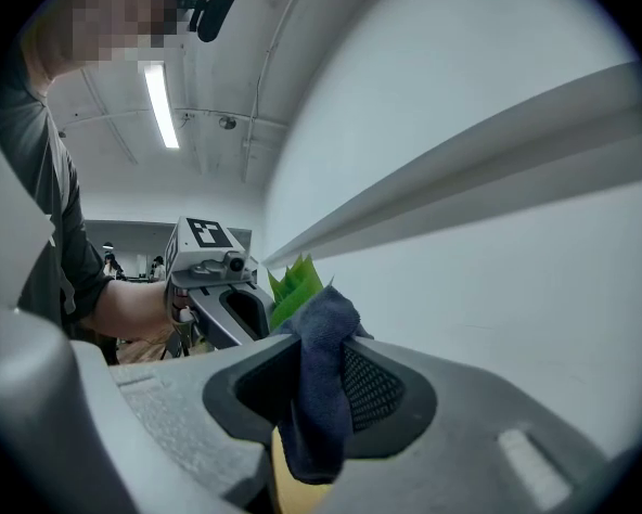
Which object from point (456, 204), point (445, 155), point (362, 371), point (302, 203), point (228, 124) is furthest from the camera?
point (228, 124)

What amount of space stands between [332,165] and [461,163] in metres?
0.526

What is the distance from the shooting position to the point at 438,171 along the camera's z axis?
1.185ft

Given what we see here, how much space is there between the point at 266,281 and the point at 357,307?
2.373m

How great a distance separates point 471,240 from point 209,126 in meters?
2.885

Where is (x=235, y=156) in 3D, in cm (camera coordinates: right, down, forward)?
(-144.3, -168.6, 233.3)

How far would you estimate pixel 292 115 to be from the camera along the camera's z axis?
157.7cm

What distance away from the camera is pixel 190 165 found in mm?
2297

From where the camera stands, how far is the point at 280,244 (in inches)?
58.19

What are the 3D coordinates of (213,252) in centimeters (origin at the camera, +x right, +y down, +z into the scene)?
(-12.3, -0.5, 16.8)

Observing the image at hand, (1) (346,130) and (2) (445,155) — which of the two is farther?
(1) (346,130)

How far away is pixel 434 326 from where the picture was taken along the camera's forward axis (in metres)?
0.412

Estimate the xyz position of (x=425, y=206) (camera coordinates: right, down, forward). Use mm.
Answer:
(333, -161, 454)

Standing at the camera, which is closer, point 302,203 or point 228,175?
point 302,203

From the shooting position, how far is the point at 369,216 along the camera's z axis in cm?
68.8

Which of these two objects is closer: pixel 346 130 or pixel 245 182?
pixel 346 130

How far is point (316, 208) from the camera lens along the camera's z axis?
82.8cm

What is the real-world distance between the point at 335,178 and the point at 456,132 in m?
0.495

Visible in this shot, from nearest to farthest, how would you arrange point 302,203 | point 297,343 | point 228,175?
point 297,343
point 302,203
point 228,175

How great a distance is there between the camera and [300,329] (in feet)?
0.324

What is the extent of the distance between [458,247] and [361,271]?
0.416 meters

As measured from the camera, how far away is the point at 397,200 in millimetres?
544

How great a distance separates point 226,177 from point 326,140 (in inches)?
114.15
